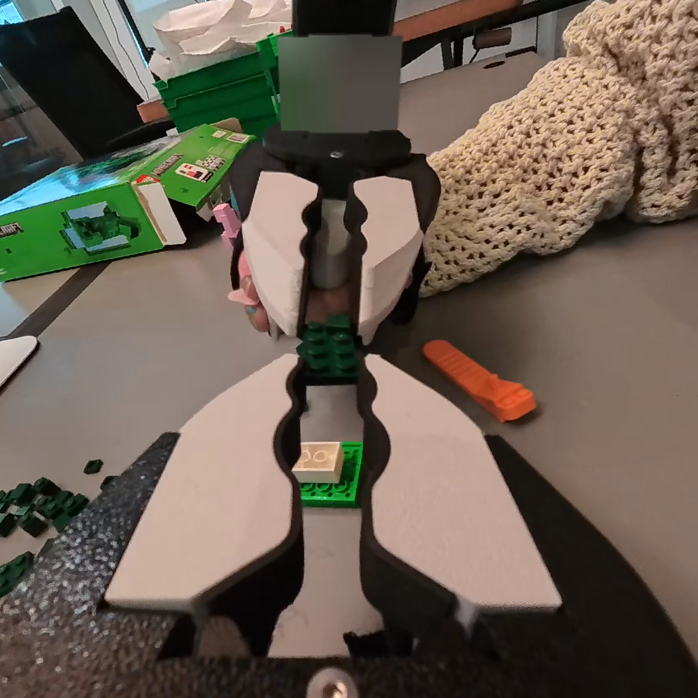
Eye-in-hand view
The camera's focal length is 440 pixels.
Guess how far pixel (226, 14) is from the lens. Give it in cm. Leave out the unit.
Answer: 61.4
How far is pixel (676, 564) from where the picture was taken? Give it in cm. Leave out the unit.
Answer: 14.2
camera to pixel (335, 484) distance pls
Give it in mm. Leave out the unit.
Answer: 190
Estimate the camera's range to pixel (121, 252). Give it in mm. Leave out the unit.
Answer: 510
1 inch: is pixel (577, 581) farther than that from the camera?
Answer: yep
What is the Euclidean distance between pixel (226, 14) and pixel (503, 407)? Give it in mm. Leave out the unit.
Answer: 661
